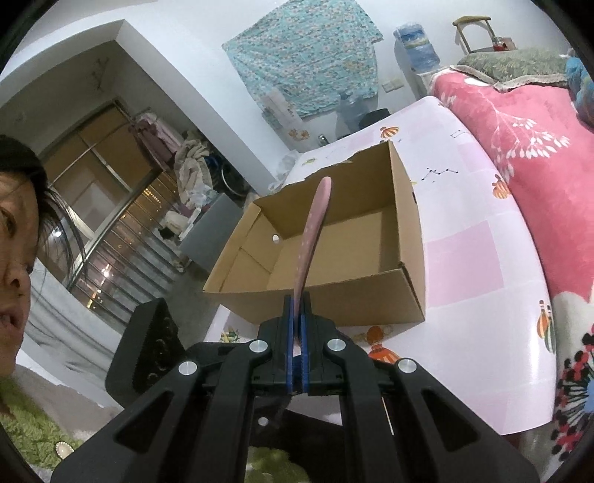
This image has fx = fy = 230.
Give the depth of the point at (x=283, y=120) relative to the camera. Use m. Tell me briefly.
Depth: 1.9 m.

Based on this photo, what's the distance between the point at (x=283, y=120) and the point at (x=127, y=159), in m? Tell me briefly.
About 2.0 m.

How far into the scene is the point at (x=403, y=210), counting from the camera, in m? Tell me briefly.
Looks like 0.2 m.

